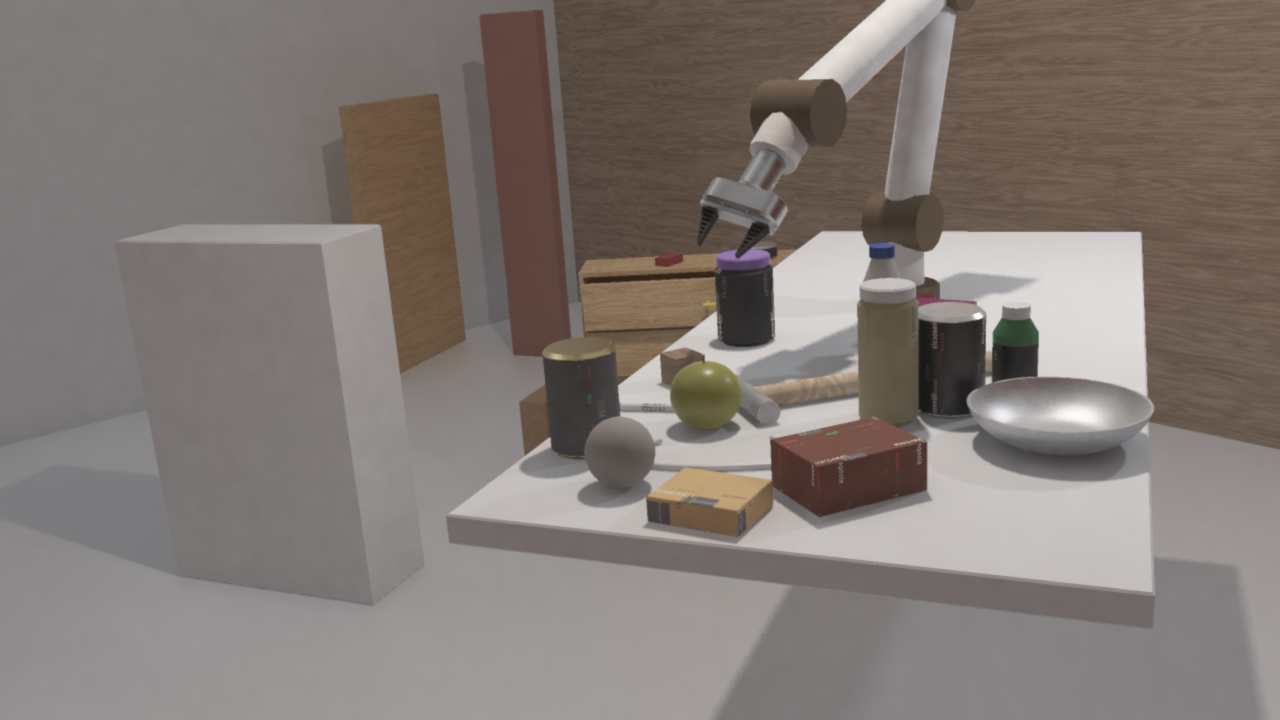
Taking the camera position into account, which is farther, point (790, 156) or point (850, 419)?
point (790, 156)

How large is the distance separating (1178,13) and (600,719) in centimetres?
242.1

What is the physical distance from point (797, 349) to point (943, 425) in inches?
13.33

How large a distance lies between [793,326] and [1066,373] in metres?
0.403

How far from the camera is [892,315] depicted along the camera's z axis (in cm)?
115.5

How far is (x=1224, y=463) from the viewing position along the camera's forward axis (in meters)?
3.108

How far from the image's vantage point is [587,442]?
1.072m

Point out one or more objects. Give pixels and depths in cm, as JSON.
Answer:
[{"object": "bottle", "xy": [1015, 343], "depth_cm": 123.7}, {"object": "can", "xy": [950, 357], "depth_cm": 118.5}]

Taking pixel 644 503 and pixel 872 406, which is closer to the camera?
pixel 644 503

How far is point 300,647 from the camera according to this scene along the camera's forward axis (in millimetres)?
2480

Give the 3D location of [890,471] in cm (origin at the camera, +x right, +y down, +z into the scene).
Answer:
(22.0, 9.8, 101.0)

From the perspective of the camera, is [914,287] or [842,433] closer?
[842,433]

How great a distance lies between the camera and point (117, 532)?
3.160 m

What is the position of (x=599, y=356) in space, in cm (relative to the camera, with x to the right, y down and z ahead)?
(-4.0, -0.3, 113.8)

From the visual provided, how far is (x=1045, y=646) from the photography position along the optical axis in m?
2.285

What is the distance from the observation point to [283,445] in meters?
2.608

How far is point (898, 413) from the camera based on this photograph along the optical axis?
118.4 cm

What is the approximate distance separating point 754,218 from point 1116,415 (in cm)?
44.8
